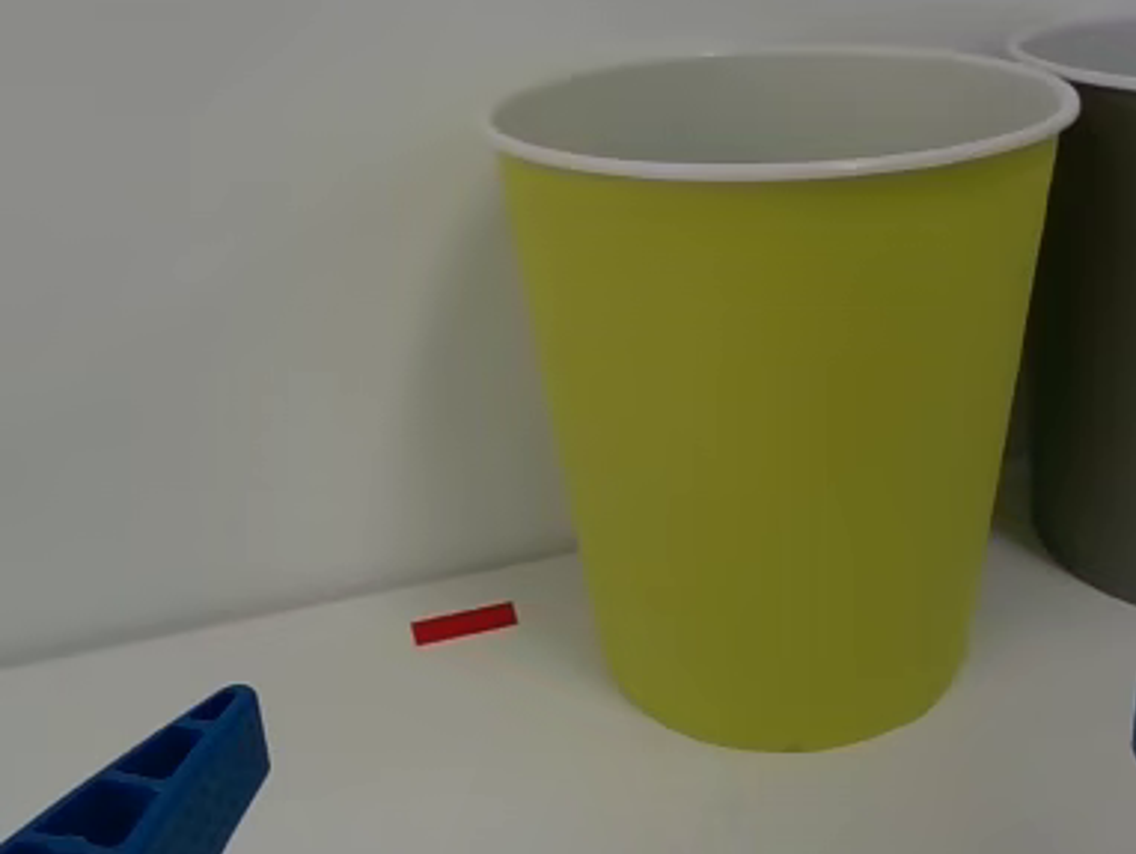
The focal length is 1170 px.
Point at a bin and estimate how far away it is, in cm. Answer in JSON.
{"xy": [780, 400], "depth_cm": 36.5}
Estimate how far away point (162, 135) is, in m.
0.451
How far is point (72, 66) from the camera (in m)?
0.433
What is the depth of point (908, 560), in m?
0.410
